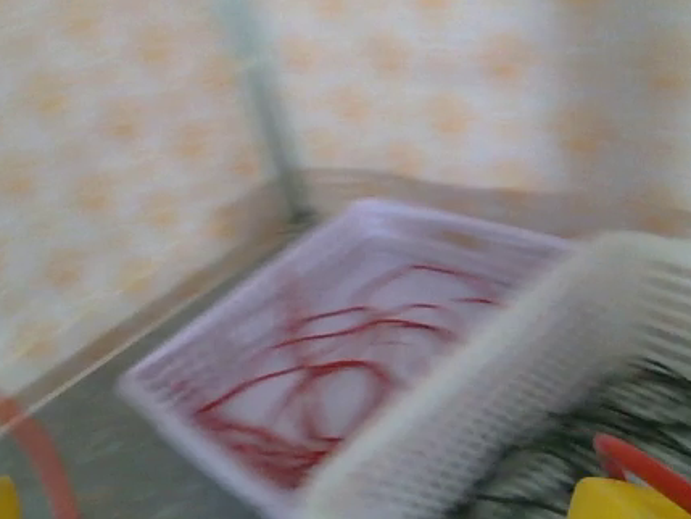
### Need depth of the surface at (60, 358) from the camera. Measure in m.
0.751

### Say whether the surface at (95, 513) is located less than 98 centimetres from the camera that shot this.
Yes

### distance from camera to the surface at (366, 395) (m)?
0.566

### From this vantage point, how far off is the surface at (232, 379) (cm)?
61.6

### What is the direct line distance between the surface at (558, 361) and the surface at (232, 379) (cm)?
30.3

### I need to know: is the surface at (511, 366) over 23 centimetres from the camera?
Yes

